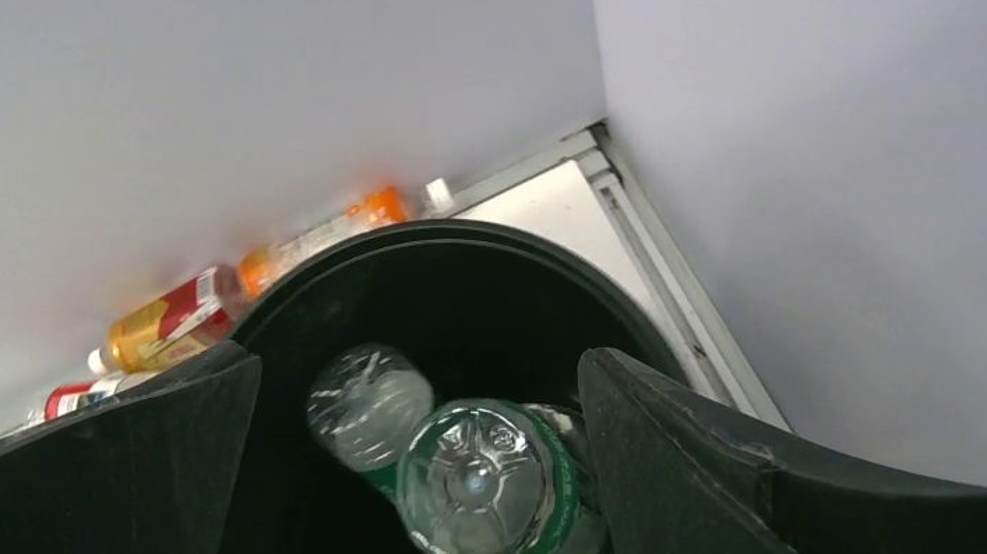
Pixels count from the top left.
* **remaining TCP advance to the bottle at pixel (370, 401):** 72 mm
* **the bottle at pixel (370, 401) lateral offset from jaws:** 26 mm to the left
